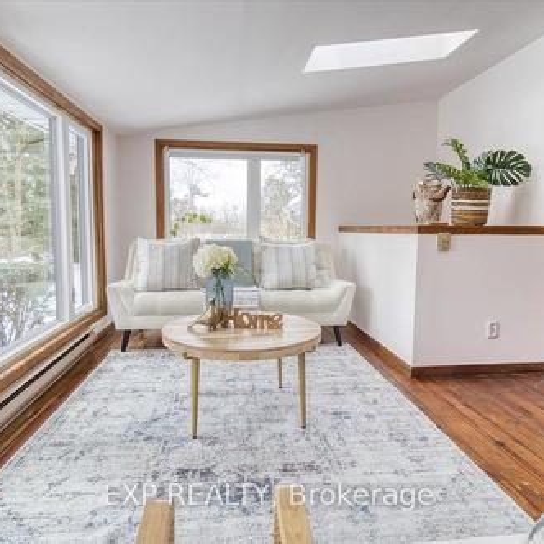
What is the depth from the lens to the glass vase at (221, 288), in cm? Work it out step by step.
Edges: (221, 273), (221, 308)
True size parallel to the image plane ~ 18.7 cm
Size in pixels = 308 - 273 = 35 px
Focal length ~ 420 px
Distance = focal length * true size / size in pixels = 420 * 18.7 / 35 = 224.4 cm
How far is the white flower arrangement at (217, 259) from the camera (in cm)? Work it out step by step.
Edges: (192, 261), (237, 261)
True size parallel to the image plane ~ 22.5 cm
Size in pixels = 237 - 192 = 45 px
Distance = focal length * true size / size in pixels = 420 * 22.5 / 45 = 210.0 cm
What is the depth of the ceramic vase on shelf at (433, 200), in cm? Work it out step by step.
Edges: (430, 176), (430, 224)
True size parallel to the image plane ~ 35.5 cm
Size in pixels = 224 - 176 = 48 px
Distance = focal length * true size / size in pixels = 420 * 35.5 / 48 = 310.6 cm
